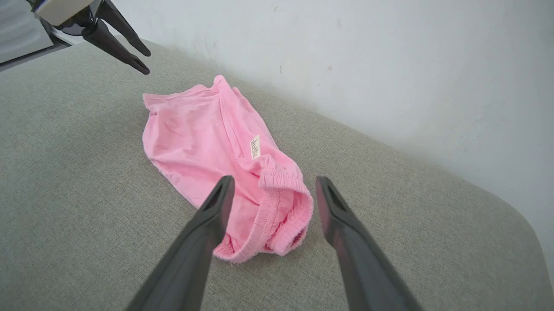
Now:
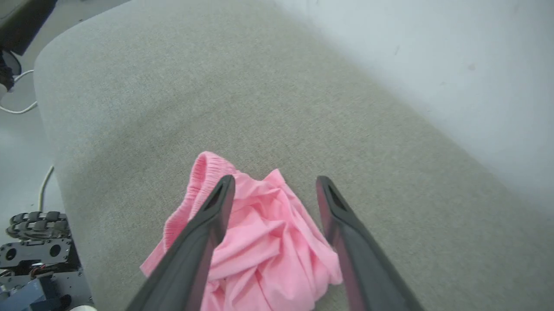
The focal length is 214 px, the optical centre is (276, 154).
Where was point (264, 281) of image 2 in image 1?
hidden
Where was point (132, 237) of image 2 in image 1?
[47, 251]
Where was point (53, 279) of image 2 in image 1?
out of view
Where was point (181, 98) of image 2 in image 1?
[93, 120]
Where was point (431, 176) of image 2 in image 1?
[320, 139]
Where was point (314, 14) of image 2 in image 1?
[215, 52]
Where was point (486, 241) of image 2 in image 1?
[369, 171]
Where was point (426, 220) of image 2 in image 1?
[321, 166]
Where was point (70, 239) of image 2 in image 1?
out of view
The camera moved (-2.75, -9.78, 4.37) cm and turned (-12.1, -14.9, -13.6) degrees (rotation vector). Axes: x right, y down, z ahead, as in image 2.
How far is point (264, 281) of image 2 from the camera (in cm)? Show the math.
Match in image 1: hidden, so can't triangulate
Depth by eye ~ 18.4 cm
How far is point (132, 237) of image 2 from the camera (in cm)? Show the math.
Match in image 1: (47, 251)
Lens distortion: too large to triangulate
Depth by eye ~ 24.5 cm
